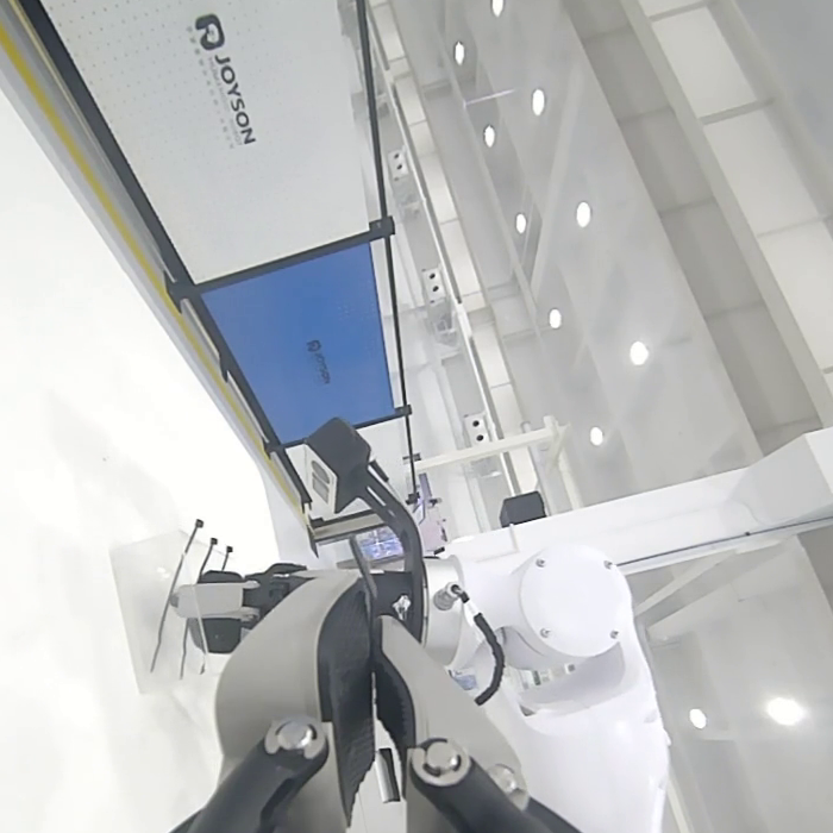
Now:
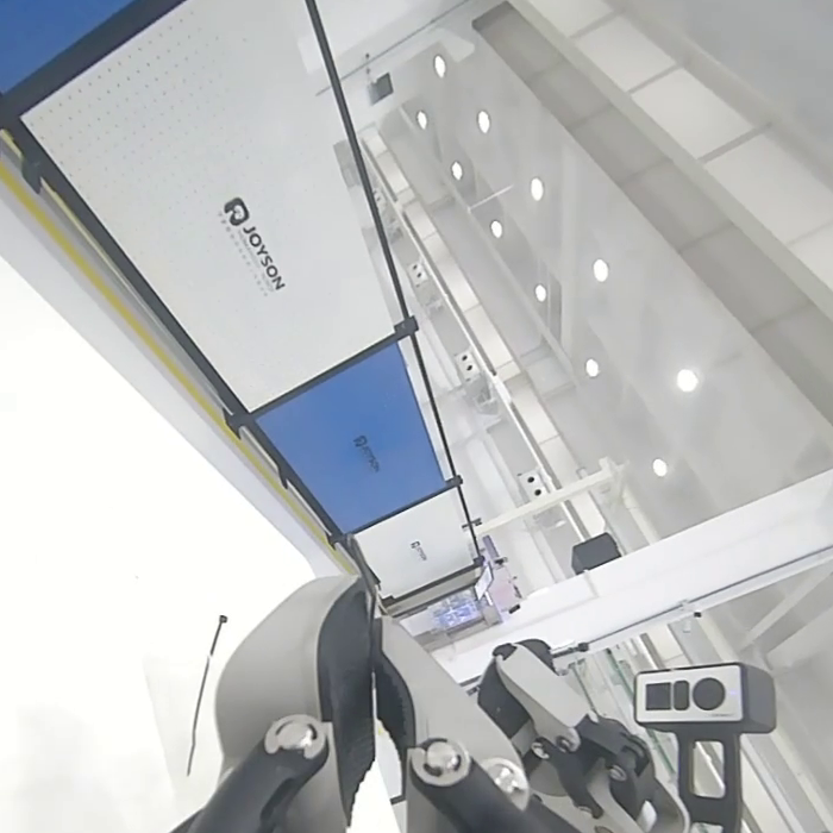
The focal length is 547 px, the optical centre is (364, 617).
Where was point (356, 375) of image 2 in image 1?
[319, 269]
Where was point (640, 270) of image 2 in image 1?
[620, 225]
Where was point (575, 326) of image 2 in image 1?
[547, 269]
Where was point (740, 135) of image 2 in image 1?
[743, 104]
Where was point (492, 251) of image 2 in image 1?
[480, 161]
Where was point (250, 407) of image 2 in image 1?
[197, 278]
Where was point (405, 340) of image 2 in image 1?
[378, 243]
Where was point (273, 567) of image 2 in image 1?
[220, 469]
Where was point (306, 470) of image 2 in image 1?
[249, 365]
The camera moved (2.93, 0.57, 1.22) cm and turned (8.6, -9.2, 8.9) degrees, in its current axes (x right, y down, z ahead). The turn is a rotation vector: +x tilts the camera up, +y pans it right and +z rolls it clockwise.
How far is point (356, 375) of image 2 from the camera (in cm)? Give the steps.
Same point in image 1: (319, 269)
Lens distortion: small
Without the rotation = (319, 269) rotated by (-8.6, 9.2, -8.9) degrees = (364, 380)
Parallax in x = 364 - 356 = 8 px, too small to triangulate
Depth ≈ 225.8 cm
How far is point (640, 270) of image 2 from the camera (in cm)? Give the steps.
Same point in image 1: (620, 225)
Lens distortion: small
Without the rotation = (620, 225) rotated by (-8.6, 9.2, -8.9) degrees = (645, 274)
Parallax in x = 645 - 640 = 5 px, too small to triangulate
Depth ≈ 379.6 cm
